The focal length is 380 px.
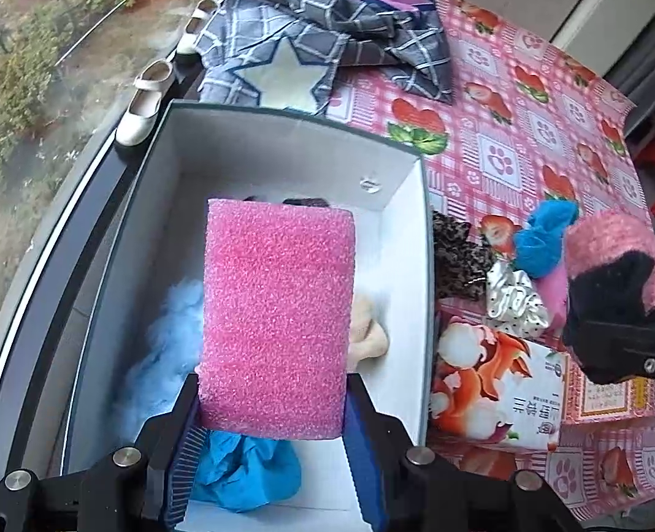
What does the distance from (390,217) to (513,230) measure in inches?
7.21

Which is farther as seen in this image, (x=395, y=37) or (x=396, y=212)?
(x=395, y=37)

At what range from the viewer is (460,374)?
10.18 inches

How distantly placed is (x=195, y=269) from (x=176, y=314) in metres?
0.06

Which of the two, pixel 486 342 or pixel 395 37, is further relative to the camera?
pixel 395 37

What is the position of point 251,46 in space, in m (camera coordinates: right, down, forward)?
(-0.078, -0.253, 0.374)

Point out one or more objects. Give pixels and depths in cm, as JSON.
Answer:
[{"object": "box", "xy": [423, 263], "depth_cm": 25.4}, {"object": "pink sponge", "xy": [278, 320], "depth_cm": 10.1}]

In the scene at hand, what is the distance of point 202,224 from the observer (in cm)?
31.5

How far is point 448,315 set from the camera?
280 mm

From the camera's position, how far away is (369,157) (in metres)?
0.30

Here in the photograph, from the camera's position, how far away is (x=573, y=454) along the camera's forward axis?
332 mm

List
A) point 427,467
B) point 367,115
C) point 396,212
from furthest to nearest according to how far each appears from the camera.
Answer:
point 367,115
point 396,212
point 427,467

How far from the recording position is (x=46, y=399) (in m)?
0.54

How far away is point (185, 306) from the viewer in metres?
0.25

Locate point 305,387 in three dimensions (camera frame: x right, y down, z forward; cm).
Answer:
(-0.6, 3.4, 10.2)

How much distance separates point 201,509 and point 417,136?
428 mm

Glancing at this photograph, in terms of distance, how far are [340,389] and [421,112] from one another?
42.9 cm

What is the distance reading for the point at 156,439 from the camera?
0.08m
